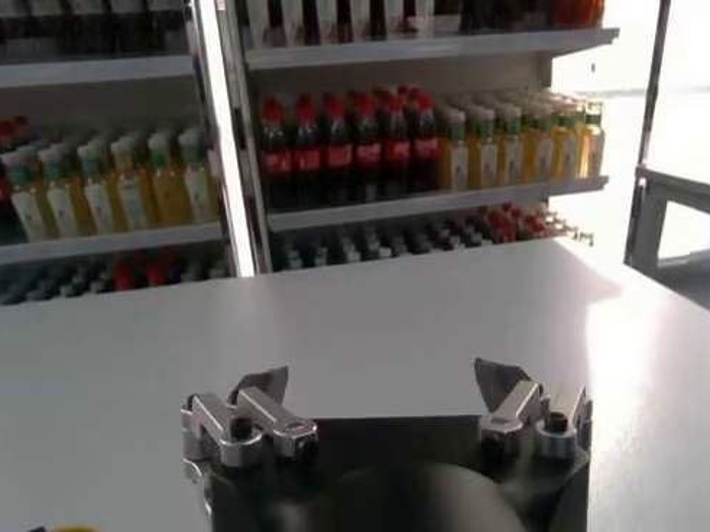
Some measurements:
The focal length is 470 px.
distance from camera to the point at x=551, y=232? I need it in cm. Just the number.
125.8
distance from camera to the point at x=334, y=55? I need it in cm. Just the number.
104.3
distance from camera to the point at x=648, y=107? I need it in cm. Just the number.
107.9
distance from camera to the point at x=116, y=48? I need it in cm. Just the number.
101.8
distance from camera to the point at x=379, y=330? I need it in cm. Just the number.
47.3
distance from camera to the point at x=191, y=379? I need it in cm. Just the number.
41.7
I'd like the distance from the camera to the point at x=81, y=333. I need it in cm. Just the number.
50.9
